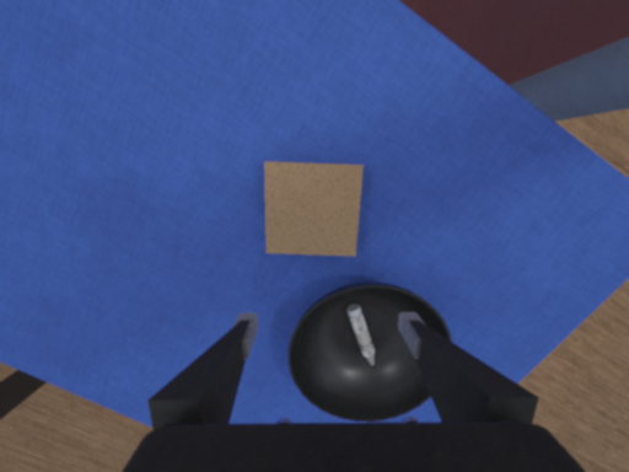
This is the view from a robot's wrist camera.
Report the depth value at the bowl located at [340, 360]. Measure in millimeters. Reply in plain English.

The bowl located at [340, 360] lies at roughly 343 mm from the camera.

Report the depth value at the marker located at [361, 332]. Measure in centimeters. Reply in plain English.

Along the camera's viewing axis, the marker located at [361, 332] is 31.1 cm out.

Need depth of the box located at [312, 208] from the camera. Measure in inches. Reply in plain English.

The estimated depth of the box located at [312, 208] from the camera is 10.4 in.

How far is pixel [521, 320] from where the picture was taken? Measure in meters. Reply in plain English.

Measured from the camera, pixel [521, 320] is 0.331 m away.

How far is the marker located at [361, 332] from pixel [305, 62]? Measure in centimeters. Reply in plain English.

Taking depth into account, the marker located at [361, 332] and pixel [305, 62] are 30.2 cm apart.

